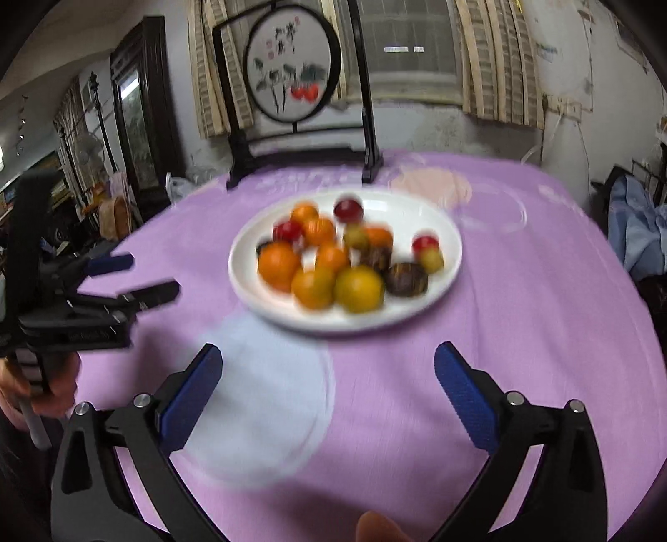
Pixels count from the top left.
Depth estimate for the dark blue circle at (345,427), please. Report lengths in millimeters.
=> I can't tell, because I don't see any dark blue circle.
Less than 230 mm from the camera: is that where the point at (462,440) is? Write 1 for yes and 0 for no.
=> 1
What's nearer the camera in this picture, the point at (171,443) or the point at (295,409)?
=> The point at (171,443).
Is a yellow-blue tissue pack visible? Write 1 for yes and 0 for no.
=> 0
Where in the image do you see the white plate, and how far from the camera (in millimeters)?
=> (246,292), 221 mm
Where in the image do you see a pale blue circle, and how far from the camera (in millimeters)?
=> (267,400), 171 mm
